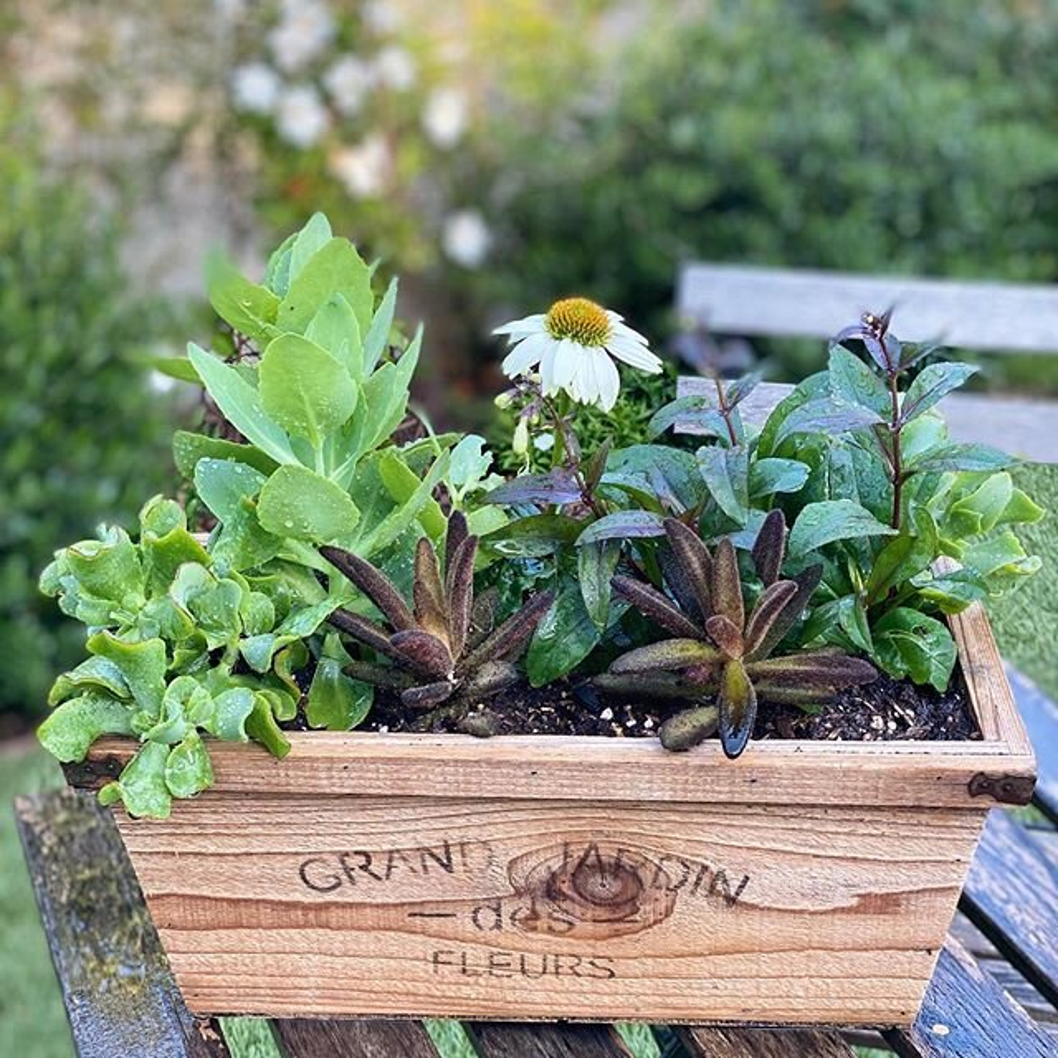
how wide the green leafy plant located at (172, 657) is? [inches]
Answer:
4.4 inches
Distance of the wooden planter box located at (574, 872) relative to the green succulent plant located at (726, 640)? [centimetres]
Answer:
13.4 centimetres
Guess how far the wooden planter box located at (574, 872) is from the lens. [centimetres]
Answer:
97.0 centimetres
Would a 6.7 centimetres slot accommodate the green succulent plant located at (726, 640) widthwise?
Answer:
no
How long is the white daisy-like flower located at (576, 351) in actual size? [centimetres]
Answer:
7.8 centimetres
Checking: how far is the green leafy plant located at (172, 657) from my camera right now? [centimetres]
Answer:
96.0 centimetres
